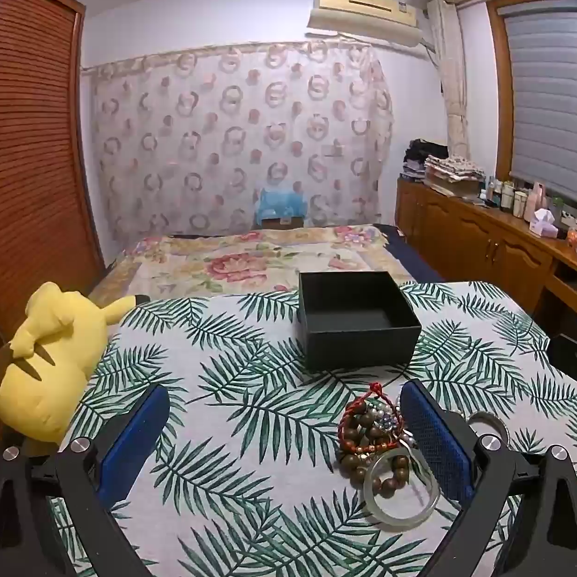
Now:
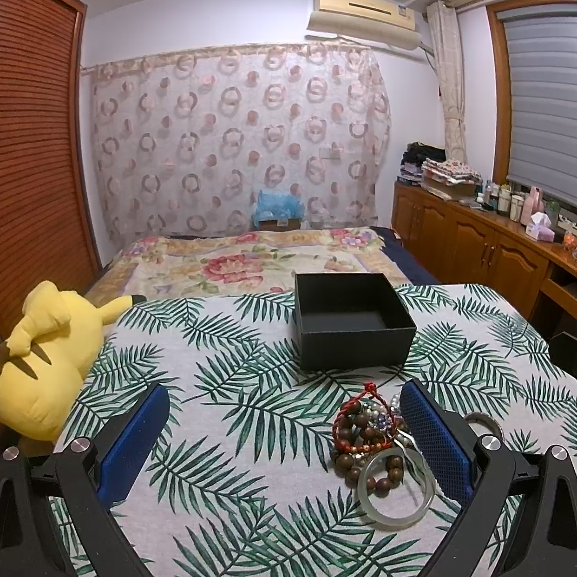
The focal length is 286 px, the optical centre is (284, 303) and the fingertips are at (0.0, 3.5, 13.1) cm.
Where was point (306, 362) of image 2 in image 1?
[311, 362]
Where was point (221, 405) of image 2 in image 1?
[226, 405]
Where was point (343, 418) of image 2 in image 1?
[348, 418]
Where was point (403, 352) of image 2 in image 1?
[408, 351]
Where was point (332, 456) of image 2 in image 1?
[337, 457]
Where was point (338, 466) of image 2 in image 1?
[343, 466]
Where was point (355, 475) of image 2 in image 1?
[361, 476]
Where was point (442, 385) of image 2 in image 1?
[447, 384]
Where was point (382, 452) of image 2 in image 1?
[388, 452]
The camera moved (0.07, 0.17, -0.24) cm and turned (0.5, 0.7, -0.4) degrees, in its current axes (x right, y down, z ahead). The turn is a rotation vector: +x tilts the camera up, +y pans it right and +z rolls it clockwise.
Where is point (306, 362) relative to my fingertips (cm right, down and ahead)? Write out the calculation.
Match in image 1: (311, 362)
Lens distortion: small
With the camera's turn undone = (311, 362) rotated by (-0.5, -0.7, 0.4) degrees = (307, 365)
Shift in y = 365 − 362 = 3 px, too small to triangulate
Estimated depth ≈ 31.0 cm
Right of the camera = (x − centre x) × depth ÷ focal length = (306 − 284) × 31.0 ÷ 286 = 2.4 cm
Down from the camera = (y − centre y) × depth ÷ focal length = (362 − 303) × 31.0 ÷ 286 = 6.4 cm
Offset = (right, down, depth) − fingertips = (2.4, 6.4, 31.0) − (0.0, 3.5, 13.1) = (2.4, 2.9, 17.9) cm
Is that point where the fingertips would close? no
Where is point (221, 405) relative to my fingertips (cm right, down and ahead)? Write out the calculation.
Match in image 1: (226, 405)
Lens distortion: small
With the camera's turn undone = (226, 405) rotated by (-0.5, -0.7, 0.4) degrees = (221, 408)
Shift in y = 408 − 405 = 3 px, too small to triangulate
Estimated depth ≈ 27.7 cm
Right of the camera ≈ -6.5 cm
Down from the camera ≈ 10.5 cm
Offset = (right, down, depth) − fingertips = (-6.5, 10.5, 27.7) − (0.0, 3.5, 13.1) = (-6.5, 7.0, 14.6) cm
Is that point where the fingertips would close? no
